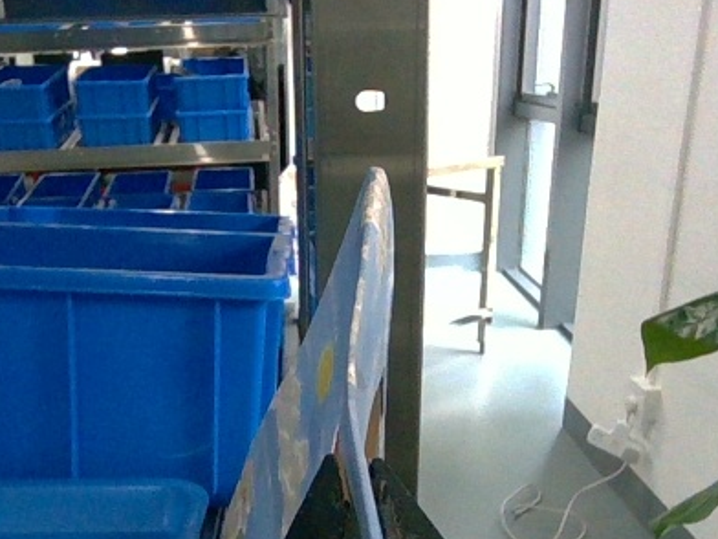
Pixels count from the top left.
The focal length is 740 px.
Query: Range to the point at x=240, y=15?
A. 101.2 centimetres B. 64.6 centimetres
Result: A.
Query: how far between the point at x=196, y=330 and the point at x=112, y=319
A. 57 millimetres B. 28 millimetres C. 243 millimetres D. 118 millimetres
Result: A.
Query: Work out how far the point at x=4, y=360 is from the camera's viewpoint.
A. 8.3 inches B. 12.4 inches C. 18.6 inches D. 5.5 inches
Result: C.
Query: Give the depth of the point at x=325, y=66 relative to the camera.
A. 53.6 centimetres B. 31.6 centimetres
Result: B.
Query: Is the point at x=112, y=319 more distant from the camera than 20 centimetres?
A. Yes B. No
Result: A.
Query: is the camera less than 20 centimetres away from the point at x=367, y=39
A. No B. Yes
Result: A.
